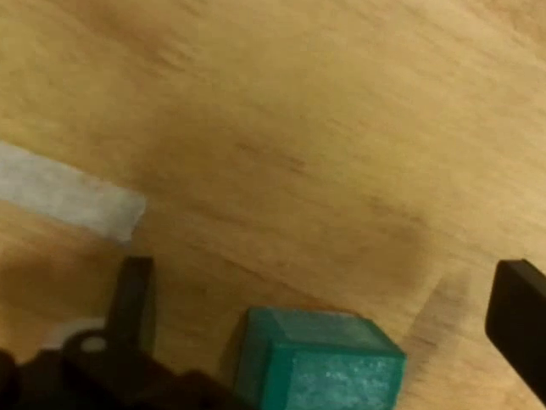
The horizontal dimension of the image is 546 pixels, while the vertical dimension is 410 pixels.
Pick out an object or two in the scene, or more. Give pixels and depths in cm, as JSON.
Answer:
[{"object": "green block", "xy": [331, 365], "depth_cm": 14.8}]

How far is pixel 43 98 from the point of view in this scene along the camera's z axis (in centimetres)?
14.2

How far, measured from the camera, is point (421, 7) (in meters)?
0.162

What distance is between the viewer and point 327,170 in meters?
0.165

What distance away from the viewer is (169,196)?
15.6cm

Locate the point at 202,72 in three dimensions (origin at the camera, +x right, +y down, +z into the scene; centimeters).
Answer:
(-1.7, -3.2, 15.1)

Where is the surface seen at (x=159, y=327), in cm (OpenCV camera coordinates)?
(-3.0, 3.3, 16.2)

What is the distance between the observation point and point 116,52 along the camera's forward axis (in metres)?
0.144

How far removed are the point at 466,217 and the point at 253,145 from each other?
65mm

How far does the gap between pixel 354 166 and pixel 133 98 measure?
0.060 m

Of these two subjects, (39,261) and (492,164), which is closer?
(39,261)

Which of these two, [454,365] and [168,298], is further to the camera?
[454,365]

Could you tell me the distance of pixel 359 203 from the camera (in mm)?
169

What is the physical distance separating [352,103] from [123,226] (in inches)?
2.60

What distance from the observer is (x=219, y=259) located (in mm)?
163

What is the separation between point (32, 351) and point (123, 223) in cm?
4.1

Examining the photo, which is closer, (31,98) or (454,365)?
(31,98)

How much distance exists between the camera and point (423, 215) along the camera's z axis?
17.5cm
